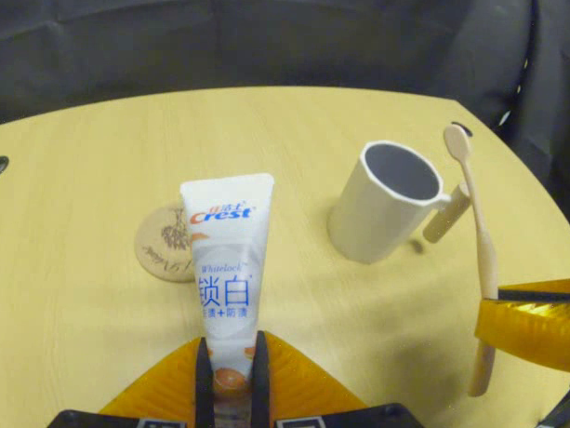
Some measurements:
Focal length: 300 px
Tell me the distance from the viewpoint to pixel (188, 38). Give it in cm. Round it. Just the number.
52
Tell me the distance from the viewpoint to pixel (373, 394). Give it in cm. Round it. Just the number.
22
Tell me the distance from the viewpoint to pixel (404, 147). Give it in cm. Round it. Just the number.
28
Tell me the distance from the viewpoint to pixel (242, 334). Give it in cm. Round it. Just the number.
11
